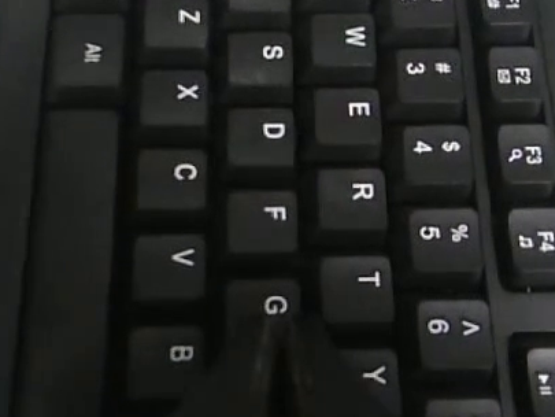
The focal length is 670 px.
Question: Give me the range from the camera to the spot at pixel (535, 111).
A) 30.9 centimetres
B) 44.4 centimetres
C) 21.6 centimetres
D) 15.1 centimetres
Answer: D

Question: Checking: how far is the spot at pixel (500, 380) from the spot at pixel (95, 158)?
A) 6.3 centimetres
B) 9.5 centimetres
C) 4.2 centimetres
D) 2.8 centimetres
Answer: B

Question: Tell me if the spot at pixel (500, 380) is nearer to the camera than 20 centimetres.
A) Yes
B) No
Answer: A

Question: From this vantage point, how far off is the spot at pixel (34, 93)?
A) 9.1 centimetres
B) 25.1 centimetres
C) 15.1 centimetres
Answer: C

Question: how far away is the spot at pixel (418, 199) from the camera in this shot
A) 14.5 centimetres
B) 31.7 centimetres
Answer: A

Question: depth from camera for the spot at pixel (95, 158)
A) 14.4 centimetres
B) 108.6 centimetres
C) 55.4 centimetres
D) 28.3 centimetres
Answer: A

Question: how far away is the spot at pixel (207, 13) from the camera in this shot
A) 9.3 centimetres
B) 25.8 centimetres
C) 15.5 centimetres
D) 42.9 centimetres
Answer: C

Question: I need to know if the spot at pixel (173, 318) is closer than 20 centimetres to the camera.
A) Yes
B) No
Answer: A

